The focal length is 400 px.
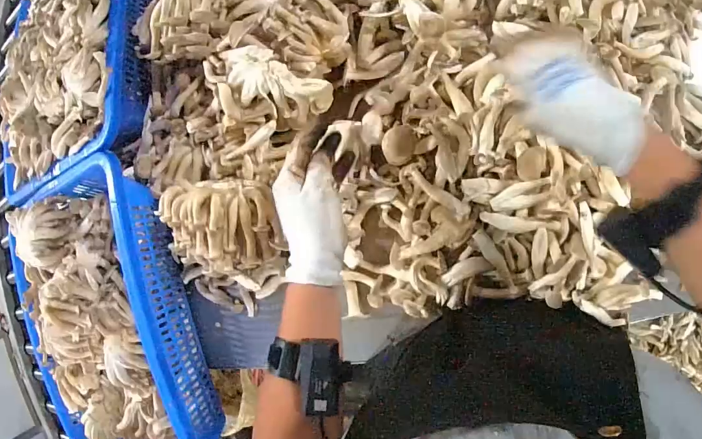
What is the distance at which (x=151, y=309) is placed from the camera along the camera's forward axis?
52.4cm

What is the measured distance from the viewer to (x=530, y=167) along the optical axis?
41.6cm

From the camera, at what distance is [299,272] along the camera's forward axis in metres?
0.36

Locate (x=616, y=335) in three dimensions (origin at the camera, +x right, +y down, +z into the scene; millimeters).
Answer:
(365, 159, 446)

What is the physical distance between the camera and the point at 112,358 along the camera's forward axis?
0.55 metres

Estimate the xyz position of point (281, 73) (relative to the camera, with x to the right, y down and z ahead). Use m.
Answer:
(-0.085, -0.170, 0.441)

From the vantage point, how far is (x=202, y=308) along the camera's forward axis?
667 millimetres

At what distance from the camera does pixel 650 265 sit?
0.26 metres

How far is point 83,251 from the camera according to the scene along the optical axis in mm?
590

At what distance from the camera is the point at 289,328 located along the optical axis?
365 millimetres

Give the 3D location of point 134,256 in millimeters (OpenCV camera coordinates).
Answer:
(-319, 48, 521)

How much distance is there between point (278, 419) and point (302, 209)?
196 mm

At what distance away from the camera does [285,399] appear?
13.33 inches
